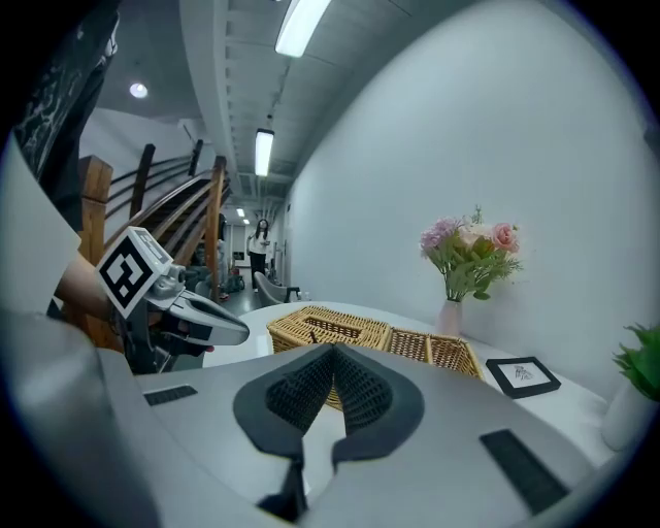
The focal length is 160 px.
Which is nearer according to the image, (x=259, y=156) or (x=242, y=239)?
(x=259, y=156)

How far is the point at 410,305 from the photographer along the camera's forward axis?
0.552 meters

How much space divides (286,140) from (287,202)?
1.394m

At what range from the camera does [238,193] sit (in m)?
3.534

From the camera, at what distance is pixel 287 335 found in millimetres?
219

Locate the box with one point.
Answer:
(341, 329)

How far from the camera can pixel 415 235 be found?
541mm

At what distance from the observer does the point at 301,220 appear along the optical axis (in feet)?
6.832

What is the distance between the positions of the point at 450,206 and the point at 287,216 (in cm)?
318.1

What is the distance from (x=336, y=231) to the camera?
1.131 metres

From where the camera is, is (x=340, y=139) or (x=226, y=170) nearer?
(x=340, y=139)

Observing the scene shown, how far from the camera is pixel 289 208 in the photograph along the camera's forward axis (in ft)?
9.958

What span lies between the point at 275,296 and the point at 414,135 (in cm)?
141.5

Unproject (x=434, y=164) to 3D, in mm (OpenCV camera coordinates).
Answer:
(362, -360, 438)

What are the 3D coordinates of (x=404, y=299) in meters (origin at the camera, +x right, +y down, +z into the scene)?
(0.287, 0.133, 0.582)

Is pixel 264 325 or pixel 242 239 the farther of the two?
pixel 242 239

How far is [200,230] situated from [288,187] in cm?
211.4

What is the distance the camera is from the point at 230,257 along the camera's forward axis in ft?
12.793
